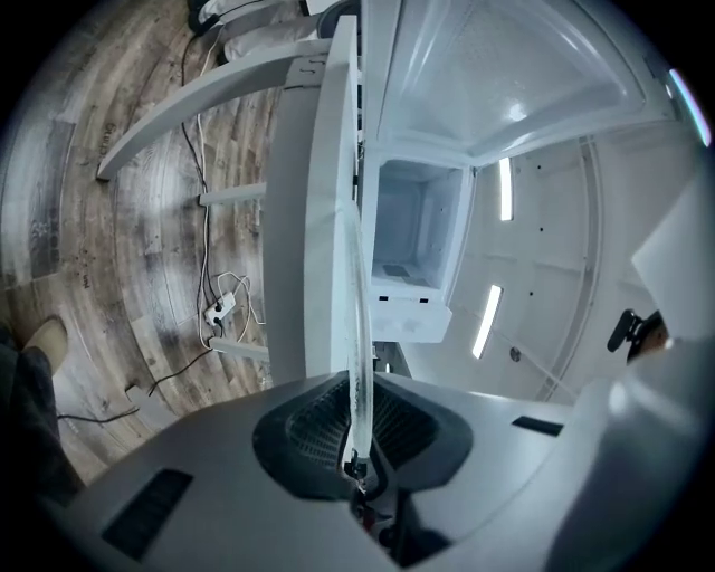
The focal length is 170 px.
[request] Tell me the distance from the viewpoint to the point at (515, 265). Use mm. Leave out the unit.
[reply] 2497
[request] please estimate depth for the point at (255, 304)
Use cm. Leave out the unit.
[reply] 112.4
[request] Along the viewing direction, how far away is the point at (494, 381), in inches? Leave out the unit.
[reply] 98.2
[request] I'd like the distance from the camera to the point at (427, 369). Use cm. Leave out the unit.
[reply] 369.8
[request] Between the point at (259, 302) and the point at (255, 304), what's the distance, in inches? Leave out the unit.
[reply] 2.3
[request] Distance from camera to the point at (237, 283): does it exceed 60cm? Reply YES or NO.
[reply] YES.
